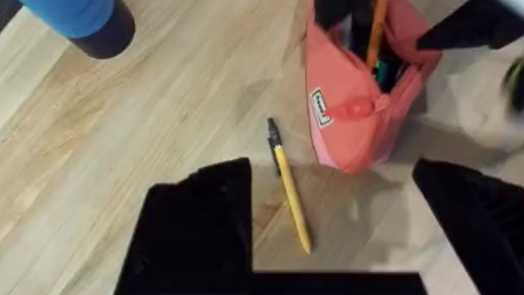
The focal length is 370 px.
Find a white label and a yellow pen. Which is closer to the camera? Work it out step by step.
White label: pixel (325, 121), depth ≈ 35.5 cm
Yellow pen: pixel (276, 139), depth ≈ 39.8 cm
Depths: 35.5 < 39.8
Closer to the camera: white label
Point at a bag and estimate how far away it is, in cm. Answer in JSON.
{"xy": [357, 114], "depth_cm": 32.0}
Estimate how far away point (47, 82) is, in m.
0.443
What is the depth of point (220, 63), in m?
0.428
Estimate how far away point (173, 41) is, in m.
0.438
